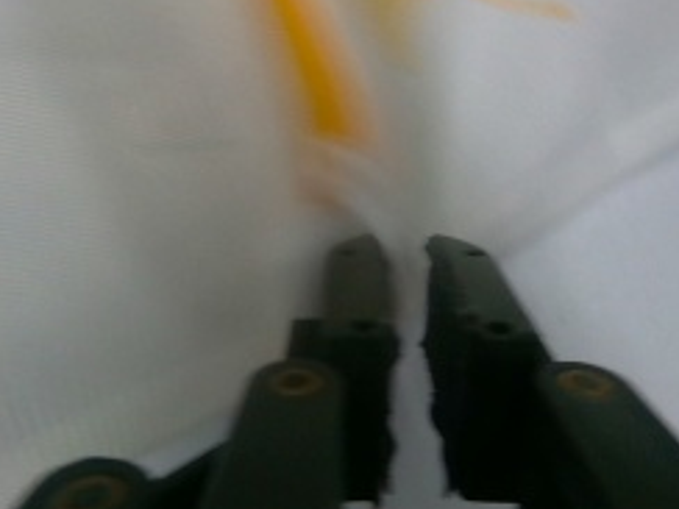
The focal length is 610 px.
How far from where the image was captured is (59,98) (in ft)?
0.38

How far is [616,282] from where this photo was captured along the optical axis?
0.14m

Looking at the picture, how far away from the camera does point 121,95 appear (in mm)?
105

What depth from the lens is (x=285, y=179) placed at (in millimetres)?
107

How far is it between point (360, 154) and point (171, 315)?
4.5 centimetres

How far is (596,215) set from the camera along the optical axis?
0.14 meters

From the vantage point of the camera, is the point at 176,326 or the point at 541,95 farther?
the point at 541,95

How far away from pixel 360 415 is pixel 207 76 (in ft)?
0.20

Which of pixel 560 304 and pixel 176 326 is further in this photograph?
pixel 560 304

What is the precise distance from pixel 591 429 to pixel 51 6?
11.8 cm

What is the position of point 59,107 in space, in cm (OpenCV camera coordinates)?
(-5.3, -2.8, 11.5)

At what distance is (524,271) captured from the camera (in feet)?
0.45

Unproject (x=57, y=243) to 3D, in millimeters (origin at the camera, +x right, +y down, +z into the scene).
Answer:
(-45, -2, 97)

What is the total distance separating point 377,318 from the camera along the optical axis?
0.08 meters

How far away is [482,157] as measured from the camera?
12.3 cm

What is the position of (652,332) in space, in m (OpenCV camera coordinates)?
(0.076, 0.019, 0.146)

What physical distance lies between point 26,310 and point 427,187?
0.07 metres

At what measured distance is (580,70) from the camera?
0.15m

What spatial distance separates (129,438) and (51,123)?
0.196ft

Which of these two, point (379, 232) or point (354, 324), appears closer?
point (354, 324)

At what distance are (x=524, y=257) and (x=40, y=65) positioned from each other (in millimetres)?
108
